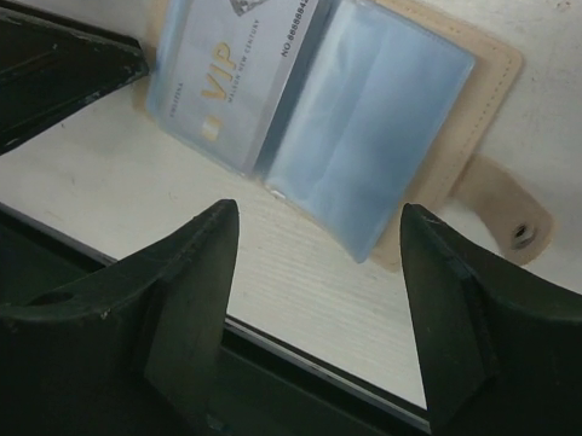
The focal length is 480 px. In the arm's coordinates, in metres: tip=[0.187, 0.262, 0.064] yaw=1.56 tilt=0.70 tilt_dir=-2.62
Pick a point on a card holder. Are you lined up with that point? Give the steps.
Card holder: at (363, 122)
Where the gripper would land if lowered straight down: (378, 157)
Offset right in the picture ≈ -0.006 m
Offset up in the picture ≈ 0.015 m
Picture right, in the arm's axes = (cos(yaw), sin(yaw)) = (cos(1.56), sin(1.56)) = (0.011, 1.000)
Picture up, in the arm's axes = (-sin(yaw), cos(yaw)) = (-1.000, 0.011)
Move = offset right * picture right + offset up * picture up = -0.006 * (0.011, 1.000) + 0.015 * (-1.000, 0.011) = (-0.015, -0.006) m
Target = tip + move = (0.187, 0.262) + (-0.015, -0.006) = (0.172, 0.256) m
Length of the move = sqrt((-0.015)^2 + (-0.006)^2) = 0.016 m
Lined up (within 0.02 m)? 0.016 < 0.02, so yes
